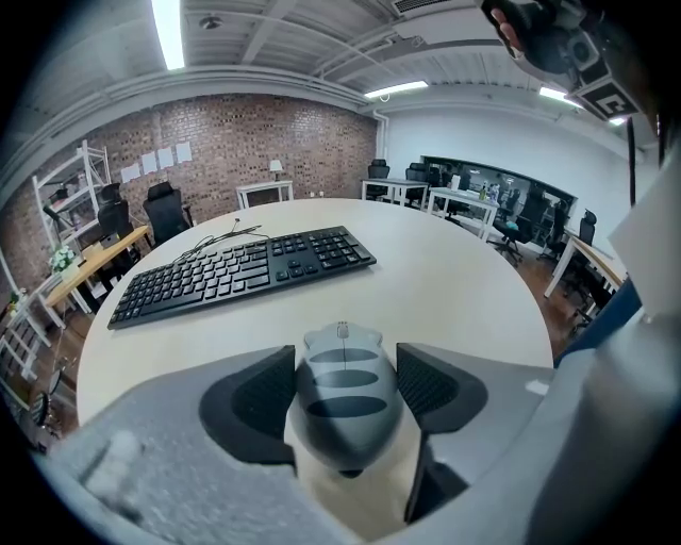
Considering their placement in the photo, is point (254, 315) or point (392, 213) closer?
point (254, 315)

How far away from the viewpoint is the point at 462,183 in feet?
9.66

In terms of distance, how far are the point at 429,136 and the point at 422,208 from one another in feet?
6.19

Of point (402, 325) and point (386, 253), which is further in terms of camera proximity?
point (386, 253)

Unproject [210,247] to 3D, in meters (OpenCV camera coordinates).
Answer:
(-0.315, -0.049, 0.314)

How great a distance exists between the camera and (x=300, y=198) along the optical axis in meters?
3.18

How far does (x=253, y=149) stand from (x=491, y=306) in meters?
3.32

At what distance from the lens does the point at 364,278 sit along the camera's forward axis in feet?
0.72

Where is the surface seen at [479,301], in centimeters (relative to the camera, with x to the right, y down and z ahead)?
(18.3, 4.6, 17.7)

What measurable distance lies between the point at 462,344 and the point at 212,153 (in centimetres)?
325.1

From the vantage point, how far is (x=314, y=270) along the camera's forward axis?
20.7 centimetres

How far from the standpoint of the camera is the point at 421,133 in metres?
2.94

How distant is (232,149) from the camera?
191.4 cm

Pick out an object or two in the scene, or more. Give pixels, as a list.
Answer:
- mouse [343,397]

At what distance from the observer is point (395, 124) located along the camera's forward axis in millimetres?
3207

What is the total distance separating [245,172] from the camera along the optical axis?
2239 mm

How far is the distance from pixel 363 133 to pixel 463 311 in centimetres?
477.1
